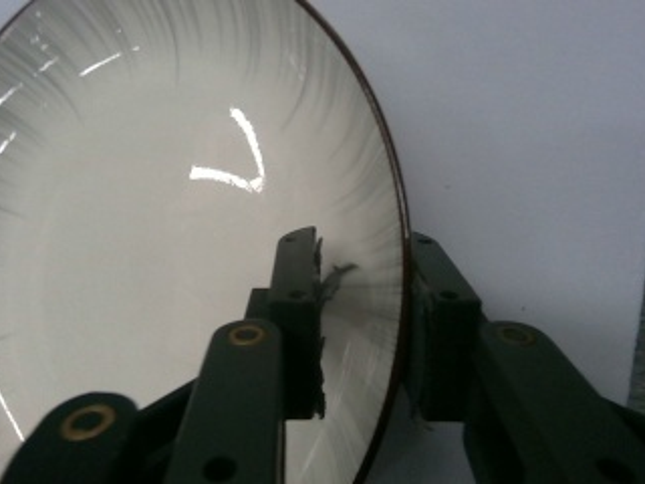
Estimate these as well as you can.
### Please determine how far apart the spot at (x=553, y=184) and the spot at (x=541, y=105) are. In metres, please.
Approximately 0.020 m

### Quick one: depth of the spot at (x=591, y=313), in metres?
Approximately 0.099 m

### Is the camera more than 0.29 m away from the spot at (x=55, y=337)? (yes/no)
No

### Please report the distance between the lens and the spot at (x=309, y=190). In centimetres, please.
Approximately 11.8 cm

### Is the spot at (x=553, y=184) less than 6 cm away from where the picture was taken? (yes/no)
No

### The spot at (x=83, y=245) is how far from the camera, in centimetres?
Approximately 15.4 cm

